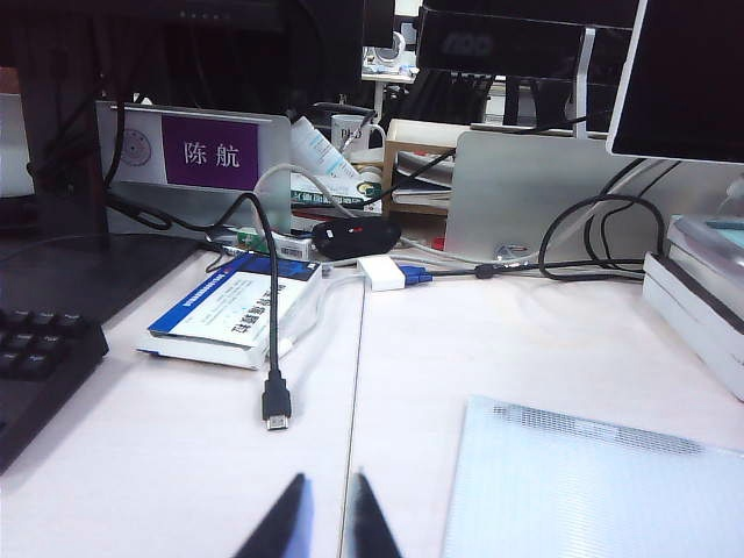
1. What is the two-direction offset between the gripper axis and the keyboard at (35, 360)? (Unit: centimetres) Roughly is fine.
23 cm left and 14 cm down
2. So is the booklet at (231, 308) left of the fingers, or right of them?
Left
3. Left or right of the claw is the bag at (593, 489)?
Right
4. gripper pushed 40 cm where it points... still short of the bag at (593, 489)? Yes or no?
No
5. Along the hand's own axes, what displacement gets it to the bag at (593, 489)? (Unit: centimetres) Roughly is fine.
14 cm right, 20 cm down and 17 cm forward
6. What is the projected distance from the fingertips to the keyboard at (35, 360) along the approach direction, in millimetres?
Approximately 220 mm
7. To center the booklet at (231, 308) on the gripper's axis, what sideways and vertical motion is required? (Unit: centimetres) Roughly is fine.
13 cm left and 17 cm down
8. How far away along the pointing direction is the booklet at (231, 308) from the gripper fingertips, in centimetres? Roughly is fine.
Approximately 33 cm
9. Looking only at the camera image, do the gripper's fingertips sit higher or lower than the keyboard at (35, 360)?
Lower
